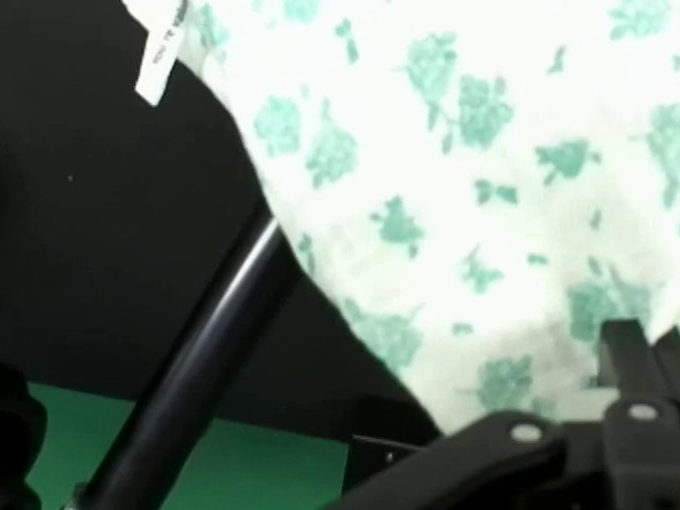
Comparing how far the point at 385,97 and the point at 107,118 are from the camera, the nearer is the point at 385,97.
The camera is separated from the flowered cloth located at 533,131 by 15 centimeters.
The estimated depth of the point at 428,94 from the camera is 16 centimeters.
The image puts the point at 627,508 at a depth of 9 centimeters.
